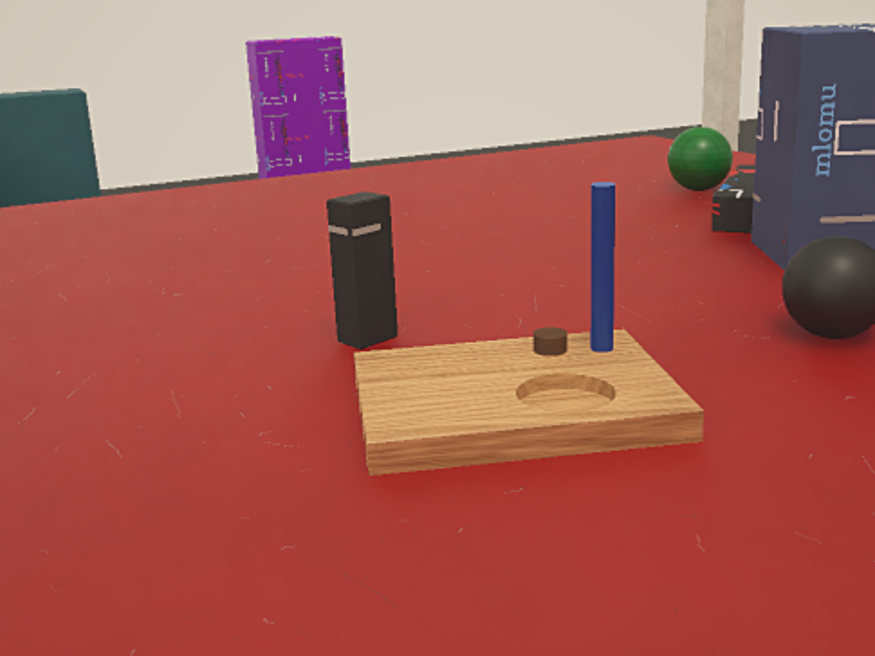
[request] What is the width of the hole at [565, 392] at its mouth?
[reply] About 0.03 m
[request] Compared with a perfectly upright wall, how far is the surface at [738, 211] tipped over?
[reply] About 0 degrees
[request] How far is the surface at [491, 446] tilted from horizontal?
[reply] About 90 degrees
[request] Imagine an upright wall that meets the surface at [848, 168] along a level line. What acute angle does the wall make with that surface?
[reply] About 0 degrees
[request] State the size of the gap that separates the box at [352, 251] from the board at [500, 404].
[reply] About 0.03 m
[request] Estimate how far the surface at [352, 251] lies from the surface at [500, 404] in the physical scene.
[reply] About 0.10 m
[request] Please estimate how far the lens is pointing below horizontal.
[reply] About 19 degrees
